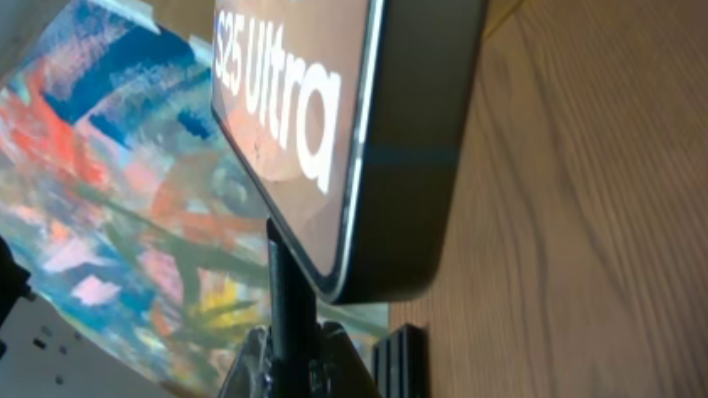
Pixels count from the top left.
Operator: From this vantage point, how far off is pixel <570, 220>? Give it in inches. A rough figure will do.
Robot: 18 inches
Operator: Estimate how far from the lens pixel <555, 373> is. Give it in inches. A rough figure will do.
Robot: 16 inches
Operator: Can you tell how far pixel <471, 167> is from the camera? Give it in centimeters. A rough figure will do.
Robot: 62 centimeters
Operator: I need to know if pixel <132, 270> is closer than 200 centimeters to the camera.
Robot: Yes
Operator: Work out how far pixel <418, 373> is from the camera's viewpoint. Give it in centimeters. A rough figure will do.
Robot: 54 centimeters
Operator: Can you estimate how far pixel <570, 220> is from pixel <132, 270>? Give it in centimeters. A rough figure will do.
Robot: 101 centimeters
